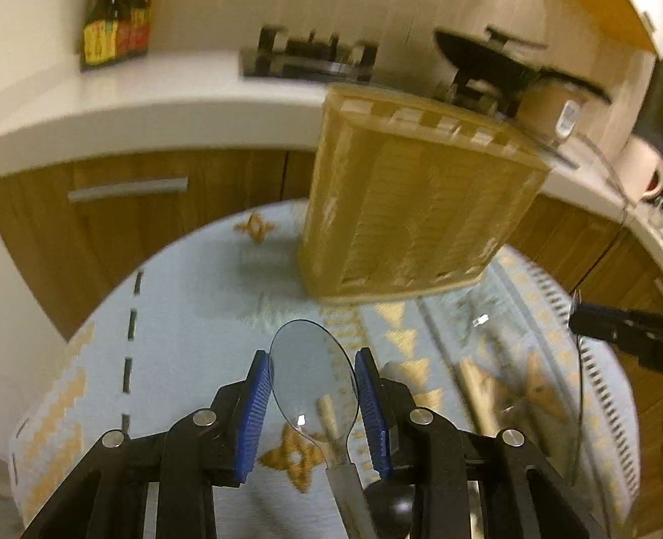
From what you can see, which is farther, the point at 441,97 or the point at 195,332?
the point at 441,97

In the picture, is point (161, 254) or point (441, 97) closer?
point (161, 254)

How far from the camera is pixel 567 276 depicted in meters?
0.75

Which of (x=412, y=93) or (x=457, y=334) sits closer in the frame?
(x=457, y=334)

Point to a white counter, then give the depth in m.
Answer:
[139, 110], 0.210 m

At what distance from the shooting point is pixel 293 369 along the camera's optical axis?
116 millimetres

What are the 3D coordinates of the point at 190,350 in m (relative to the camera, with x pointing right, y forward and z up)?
(-0.096, 0.191, -0.055)

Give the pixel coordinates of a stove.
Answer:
(310,58)

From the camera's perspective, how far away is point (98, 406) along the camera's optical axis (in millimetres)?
144

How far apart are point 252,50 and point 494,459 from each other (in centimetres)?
74.4

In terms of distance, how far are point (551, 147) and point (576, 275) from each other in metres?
0.43

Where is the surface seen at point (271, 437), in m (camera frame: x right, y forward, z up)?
(-0.035, 0.164, -0.101)

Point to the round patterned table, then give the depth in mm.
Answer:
[184,302], 216 mm

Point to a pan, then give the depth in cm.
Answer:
(491,58), 47.2 cm

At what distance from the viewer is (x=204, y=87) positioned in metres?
0.25

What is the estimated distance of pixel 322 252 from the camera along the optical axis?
0.22 metres

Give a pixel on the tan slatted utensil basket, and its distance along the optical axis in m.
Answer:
(415,221), 0.197 m

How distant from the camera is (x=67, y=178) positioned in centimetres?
22.8

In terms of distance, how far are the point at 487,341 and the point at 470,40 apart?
60.6cm

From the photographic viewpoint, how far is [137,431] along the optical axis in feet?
0.47

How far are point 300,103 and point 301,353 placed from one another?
0.23 meters

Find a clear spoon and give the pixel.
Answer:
(310, 377)

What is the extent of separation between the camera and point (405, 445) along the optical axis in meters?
0.07
